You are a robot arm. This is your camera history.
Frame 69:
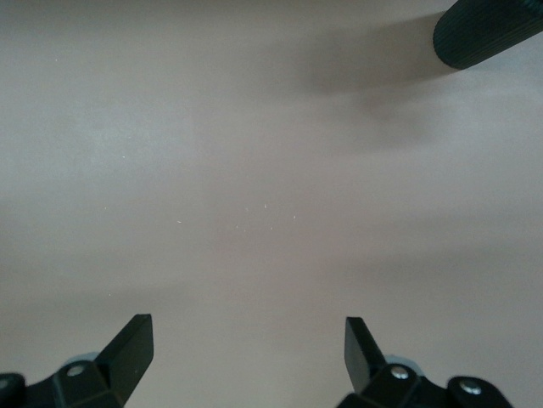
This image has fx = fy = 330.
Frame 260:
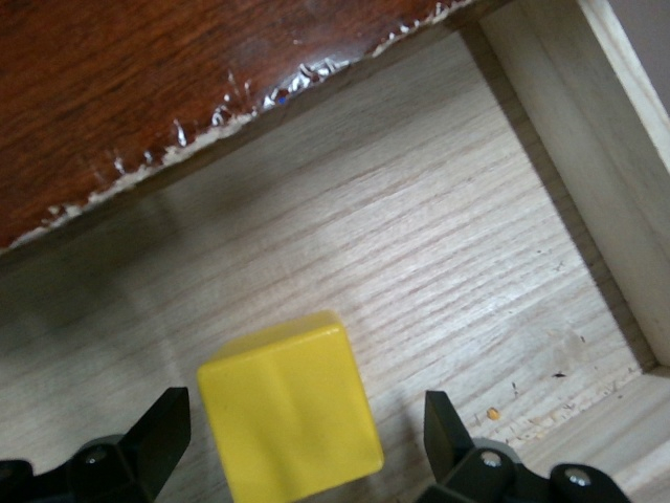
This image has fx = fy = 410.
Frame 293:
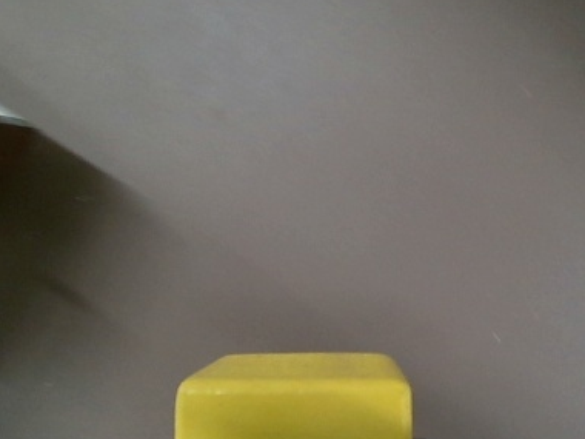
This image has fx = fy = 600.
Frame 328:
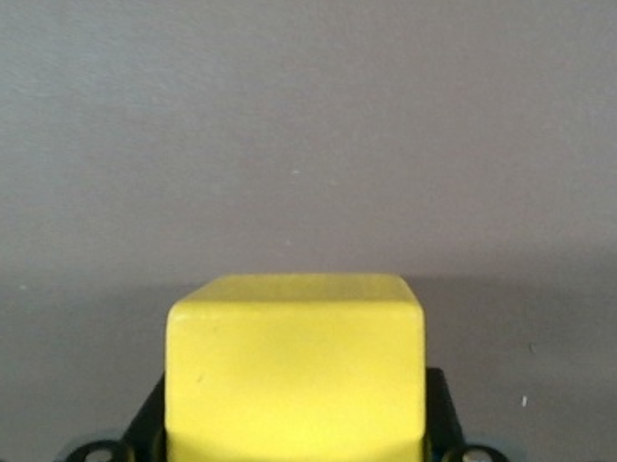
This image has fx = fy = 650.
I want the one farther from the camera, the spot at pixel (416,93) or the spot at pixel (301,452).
The more distant is the spot at pixel (416,93).
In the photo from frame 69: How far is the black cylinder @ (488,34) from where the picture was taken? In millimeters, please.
About 405 mm from the camera.
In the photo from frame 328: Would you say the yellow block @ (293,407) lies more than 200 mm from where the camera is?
no
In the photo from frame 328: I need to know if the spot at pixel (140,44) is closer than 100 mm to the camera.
no
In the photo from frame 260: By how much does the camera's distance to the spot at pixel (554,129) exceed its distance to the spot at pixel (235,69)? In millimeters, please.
83 mm farther.
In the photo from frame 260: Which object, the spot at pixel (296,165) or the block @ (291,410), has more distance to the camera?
I think the spot at pixel (296,165).
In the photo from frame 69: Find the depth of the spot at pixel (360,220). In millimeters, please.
Looks like 561 mm.
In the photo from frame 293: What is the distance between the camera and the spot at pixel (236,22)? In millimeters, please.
Somewhere near 456 mm.
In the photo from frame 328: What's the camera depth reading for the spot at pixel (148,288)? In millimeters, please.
224 mm or so.
